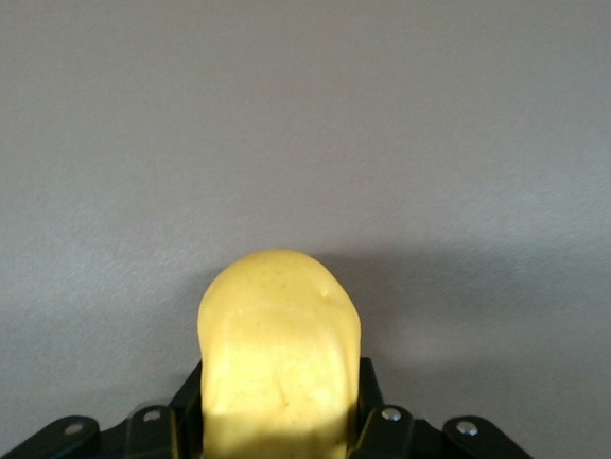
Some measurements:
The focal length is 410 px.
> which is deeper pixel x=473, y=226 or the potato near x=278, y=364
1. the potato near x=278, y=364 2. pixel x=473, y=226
2
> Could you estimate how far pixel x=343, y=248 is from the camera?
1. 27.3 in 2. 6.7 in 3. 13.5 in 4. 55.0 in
2
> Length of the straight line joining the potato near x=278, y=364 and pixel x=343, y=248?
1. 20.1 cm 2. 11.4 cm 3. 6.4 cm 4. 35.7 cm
3
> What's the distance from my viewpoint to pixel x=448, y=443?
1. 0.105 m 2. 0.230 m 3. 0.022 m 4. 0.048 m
1
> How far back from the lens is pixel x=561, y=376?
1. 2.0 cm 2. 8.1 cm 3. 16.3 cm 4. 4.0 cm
3
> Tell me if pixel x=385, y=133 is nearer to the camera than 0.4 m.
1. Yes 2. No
1
